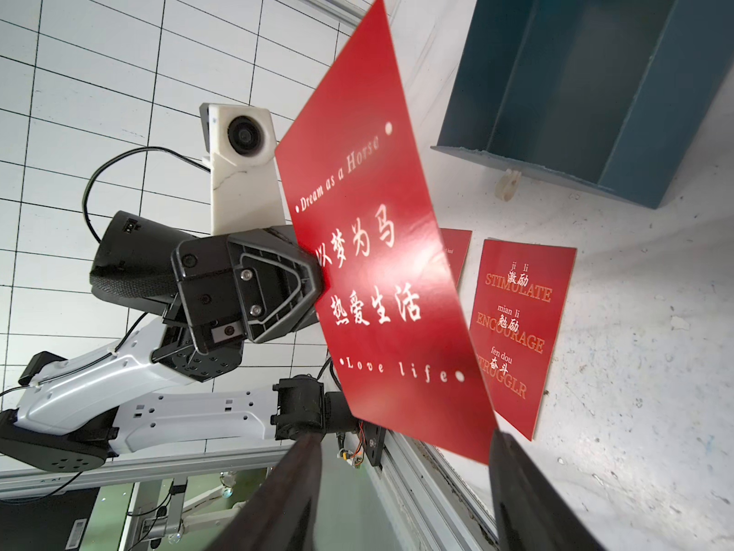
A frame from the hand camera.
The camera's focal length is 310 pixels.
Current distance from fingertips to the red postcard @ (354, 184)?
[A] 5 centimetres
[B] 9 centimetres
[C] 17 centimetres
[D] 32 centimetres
[B] 9 centimetres
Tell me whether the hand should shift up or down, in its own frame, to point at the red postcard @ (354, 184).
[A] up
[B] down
[A] up
